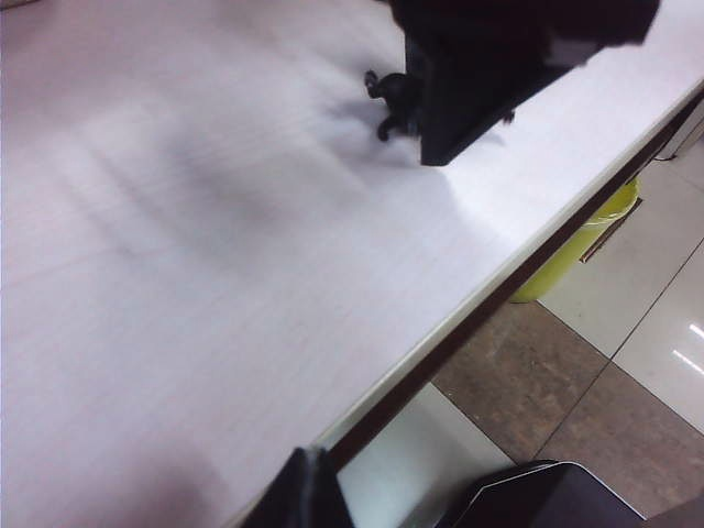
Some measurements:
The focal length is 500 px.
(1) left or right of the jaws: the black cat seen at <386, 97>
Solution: Right.
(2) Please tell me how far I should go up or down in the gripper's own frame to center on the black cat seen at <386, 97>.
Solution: Up 0.040 meters.
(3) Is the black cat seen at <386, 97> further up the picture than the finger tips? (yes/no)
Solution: Yes.
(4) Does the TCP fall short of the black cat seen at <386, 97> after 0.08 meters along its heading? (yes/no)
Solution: yes
